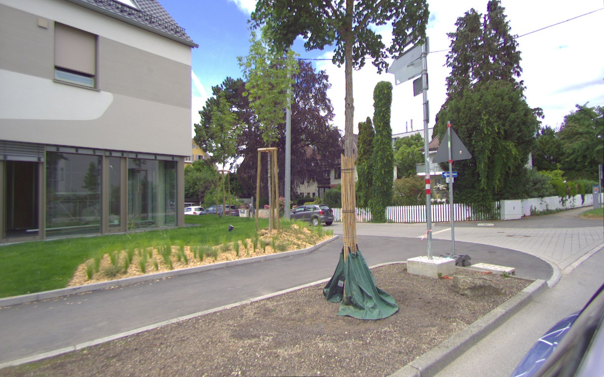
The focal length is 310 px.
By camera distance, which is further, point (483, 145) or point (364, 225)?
point (364, 225)

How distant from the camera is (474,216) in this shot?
1846cm

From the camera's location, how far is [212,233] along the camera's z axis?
8.34 m

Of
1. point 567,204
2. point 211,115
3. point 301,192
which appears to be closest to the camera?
point 211,115

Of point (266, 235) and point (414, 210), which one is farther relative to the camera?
point (414, 210)

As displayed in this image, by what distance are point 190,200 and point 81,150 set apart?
42.1 meters

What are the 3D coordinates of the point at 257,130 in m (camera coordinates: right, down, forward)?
(-4.58, -5.90, 35.03)

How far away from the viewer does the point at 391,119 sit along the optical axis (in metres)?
20.9

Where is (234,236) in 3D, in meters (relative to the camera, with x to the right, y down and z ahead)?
(-1.64, 1.26, 8.00)

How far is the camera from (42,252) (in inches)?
255

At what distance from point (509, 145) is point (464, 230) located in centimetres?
613

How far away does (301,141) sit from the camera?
133 feet

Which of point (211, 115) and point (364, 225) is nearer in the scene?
point (211, 115)

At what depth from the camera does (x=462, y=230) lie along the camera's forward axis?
14.5 meters

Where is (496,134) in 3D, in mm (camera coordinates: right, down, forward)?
(10906, -2649, 17175)

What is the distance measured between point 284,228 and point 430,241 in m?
5.03

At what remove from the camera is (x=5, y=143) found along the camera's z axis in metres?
8.33

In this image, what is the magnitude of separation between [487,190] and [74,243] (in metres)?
19.7

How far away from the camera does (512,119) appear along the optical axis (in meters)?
16.7

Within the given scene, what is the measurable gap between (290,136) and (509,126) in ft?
38.6

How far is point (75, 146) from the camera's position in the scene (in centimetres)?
951

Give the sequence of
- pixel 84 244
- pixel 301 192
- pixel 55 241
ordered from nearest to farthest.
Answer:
pixel 84 244, pixel 55 241, pixel 301 192

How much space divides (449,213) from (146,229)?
16421 millimetres
